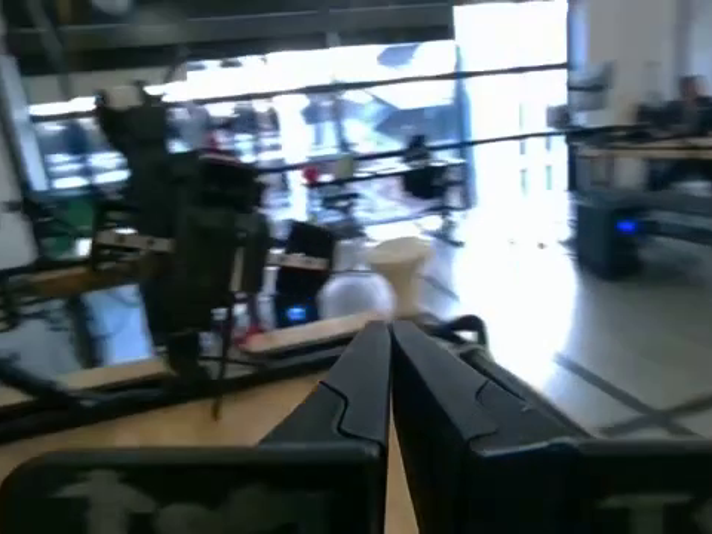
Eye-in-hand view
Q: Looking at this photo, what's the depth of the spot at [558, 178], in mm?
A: I'd estimate 4866 mm.
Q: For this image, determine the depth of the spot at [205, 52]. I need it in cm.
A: Roughly 395.6 cm from the viewpoint.
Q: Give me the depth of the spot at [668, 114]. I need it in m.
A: Roughly 3.219 m from the viewpoint.
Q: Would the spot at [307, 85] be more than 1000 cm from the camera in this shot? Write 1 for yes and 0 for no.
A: 0
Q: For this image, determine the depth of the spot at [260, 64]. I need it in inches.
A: Its depth is about 164.6 in.
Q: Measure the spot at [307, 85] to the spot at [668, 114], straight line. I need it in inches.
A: Estimated: 111.6 in.
